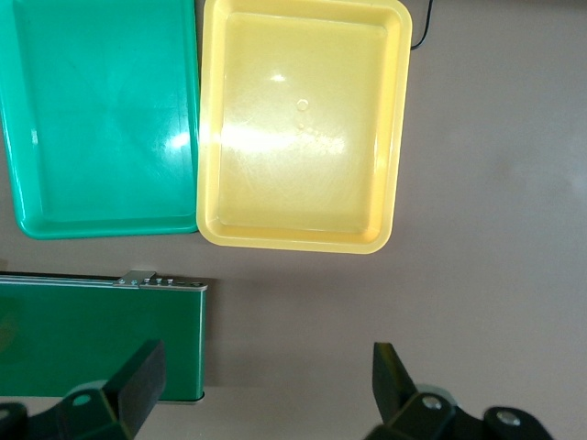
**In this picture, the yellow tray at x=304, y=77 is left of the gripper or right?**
Hmm, right.

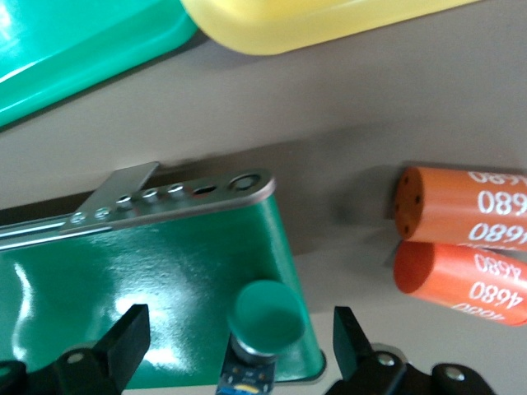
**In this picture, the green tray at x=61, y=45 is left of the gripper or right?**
Hmm, left.

